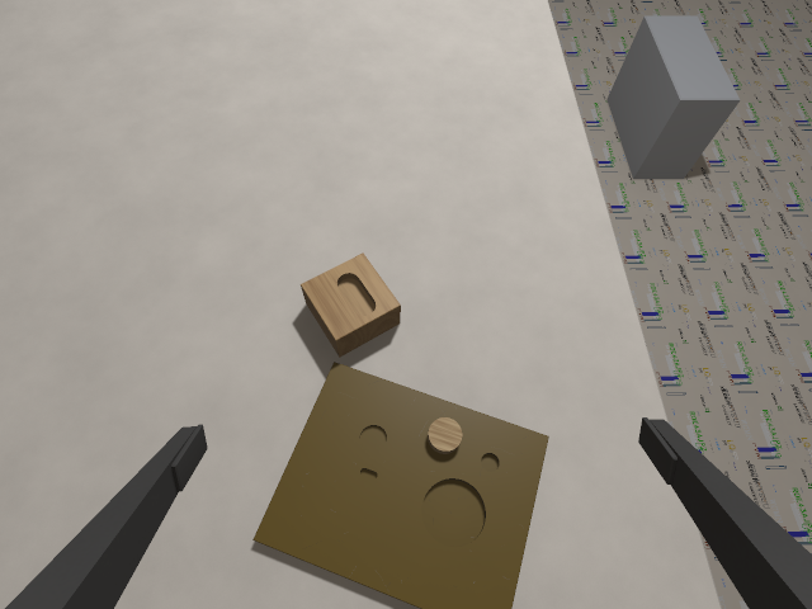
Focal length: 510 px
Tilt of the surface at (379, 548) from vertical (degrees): 90 degrees
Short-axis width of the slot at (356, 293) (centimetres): 2.0 cm
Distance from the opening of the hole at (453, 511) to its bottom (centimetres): 0.6 cm
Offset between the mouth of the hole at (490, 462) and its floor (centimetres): 0.5 cm
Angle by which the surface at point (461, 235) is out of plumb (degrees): 90 degrees
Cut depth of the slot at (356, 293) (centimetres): 0.9 cm
